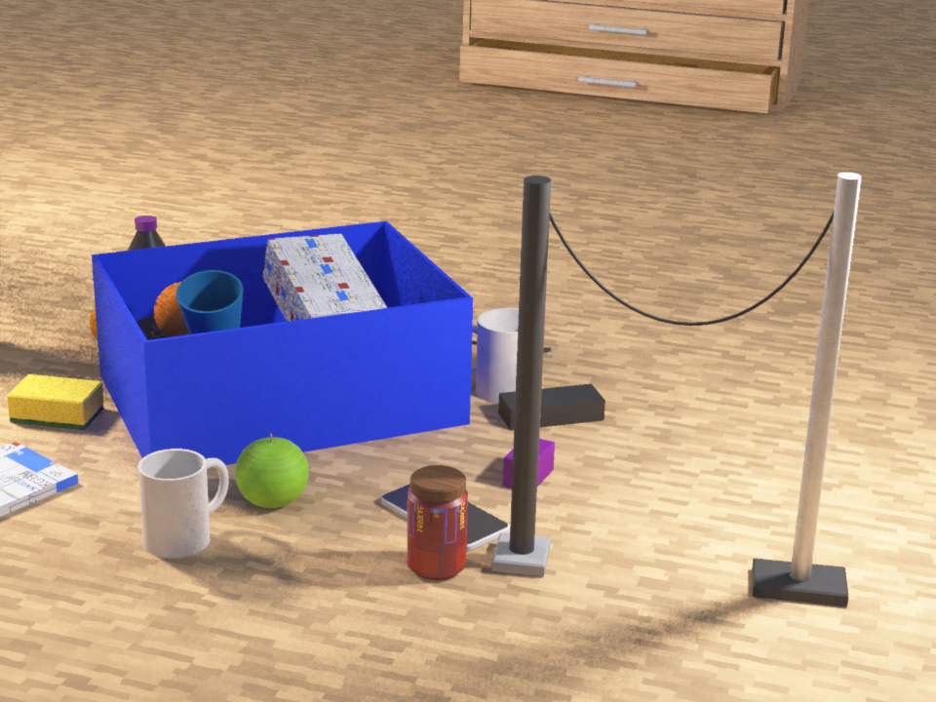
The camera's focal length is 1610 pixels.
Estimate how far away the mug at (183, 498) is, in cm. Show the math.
Physical span: about 11.4 cm
Opposite edges: (183, 449), (183, 556)
Span in pixels = 556 - 449 = 107 px
Distance = focal length * physical span / span in pixels = 1610 * 11.4 / 107 = 171.5 cm
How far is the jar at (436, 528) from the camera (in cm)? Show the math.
Physical span: about 11.8 cm
Opposite edges: (435, 579), (438, 465)
Span in pixels = sqrt((438 - 435)^2 + (579 - 465)^2) = 114 px
Distance = focal length * physical span / span in pixels = 1610 * 11.8 / 114 = 166.6 cm
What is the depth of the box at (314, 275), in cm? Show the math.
Physical span: about 12.8 cm
Opposite edges: (265, 282), (361, 269)
Span in pixels = sqrt((361 - 265)^2 + (282 - 269)^2) = 97 px
Distance = focal length * physical span / span in pixels = 1610 * 12.8 / 97 = 212.5 cm
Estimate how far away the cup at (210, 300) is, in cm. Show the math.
Physical span: about 7.5 cm
Opposite edges: (179, 305), (242, 296)
Span in pixels = sqrt((242 - 179)^2 + (305 - 296)^2) = 64 px
Distance = focal length * physical span / span in pixels = 1610 * 7.5 / 64 = 188.7 cm
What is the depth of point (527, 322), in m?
1.593
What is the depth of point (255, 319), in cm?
217.0
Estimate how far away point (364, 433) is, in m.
1.958
